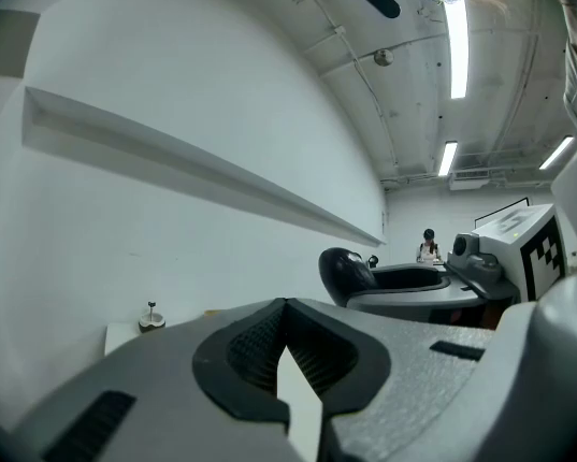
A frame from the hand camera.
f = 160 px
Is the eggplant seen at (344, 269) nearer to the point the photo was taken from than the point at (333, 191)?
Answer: Yes.
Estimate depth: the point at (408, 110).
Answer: About 180 cm.
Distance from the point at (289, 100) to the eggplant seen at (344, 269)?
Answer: About 130 cm.
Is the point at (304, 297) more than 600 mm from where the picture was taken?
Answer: Yes.
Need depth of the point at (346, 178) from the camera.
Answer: About 174 cm.
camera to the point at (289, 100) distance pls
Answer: About 98 cm.
